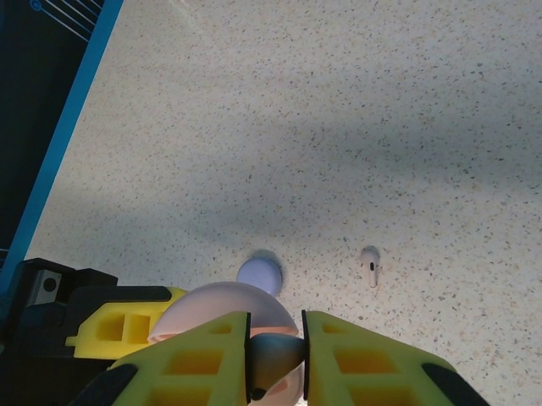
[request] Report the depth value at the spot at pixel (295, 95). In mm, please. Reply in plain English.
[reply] Looking through the camera, the spot at pixel (295, 95) is about 392mm away.
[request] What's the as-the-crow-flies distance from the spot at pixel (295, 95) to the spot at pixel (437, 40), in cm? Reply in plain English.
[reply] The segment joining the spot at pixel (295, 95) and the spot at pixel (437, 40) has a length of 15.6cm.
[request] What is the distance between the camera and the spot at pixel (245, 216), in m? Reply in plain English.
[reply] From where the picture was taken, the spot at pixel (245, 216) is about 0.385m away.
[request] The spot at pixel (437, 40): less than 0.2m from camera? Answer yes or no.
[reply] no
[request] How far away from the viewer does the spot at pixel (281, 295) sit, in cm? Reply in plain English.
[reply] The spot at pixel (281, 295) appears at a camera distance of 34.2cm.
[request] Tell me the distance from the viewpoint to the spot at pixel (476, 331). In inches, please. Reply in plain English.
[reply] In this image, the depth of the spot at pixel (476, 331) is roughly 10.3in.
